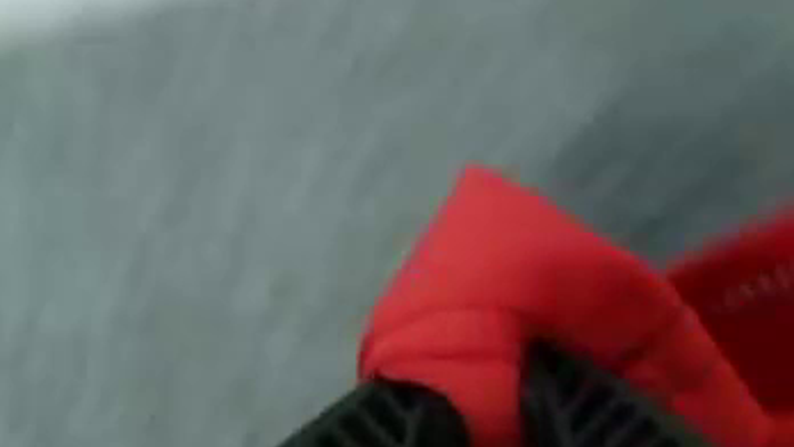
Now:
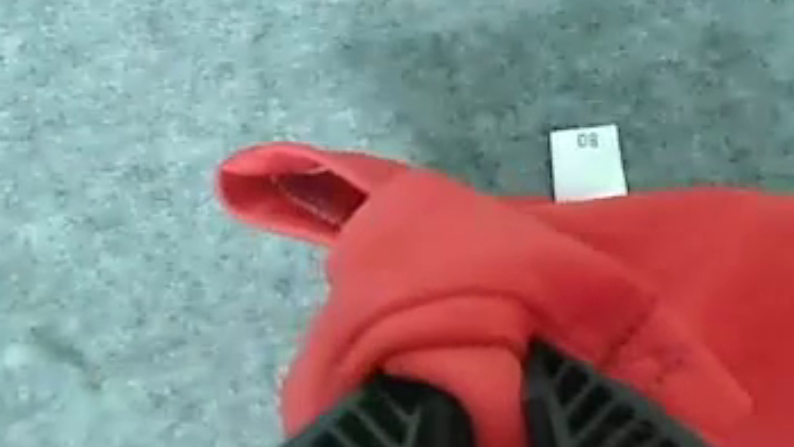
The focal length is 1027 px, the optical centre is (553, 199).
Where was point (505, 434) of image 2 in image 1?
moved
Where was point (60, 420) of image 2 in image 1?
out of view
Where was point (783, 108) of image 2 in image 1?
out of view
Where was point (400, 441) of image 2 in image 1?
on the gripper
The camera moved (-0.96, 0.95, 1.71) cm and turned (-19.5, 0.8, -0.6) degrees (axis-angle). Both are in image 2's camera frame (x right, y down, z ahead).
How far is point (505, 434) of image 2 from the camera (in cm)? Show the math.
Match in image 1: it moved, so can't triangulate
Depth by eye ≈ 12.4 cm
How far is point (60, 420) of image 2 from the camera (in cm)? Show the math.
Match in image 1: out of view, so can't triangulate
Depth by eye ≈ 21.2 cm
